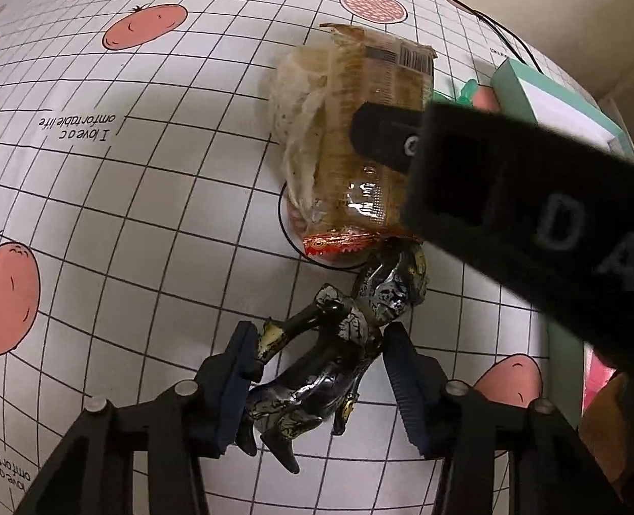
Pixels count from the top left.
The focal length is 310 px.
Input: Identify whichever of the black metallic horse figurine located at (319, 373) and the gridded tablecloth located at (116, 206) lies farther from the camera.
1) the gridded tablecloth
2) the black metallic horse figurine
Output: 1
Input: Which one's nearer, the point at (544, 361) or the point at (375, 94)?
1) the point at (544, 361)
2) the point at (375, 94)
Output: 2
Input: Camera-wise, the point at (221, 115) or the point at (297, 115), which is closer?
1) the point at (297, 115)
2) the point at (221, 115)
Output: 1
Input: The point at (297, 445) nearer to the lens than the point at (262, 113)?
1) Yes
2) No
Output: 1
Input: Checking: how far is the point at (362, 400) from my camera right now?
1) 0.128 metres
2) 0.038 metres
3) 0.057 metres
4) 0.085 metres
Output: 1
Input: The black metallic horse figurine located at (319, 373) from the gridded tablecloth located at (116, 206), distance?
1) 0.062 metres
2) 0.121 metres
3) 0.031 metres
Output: 2
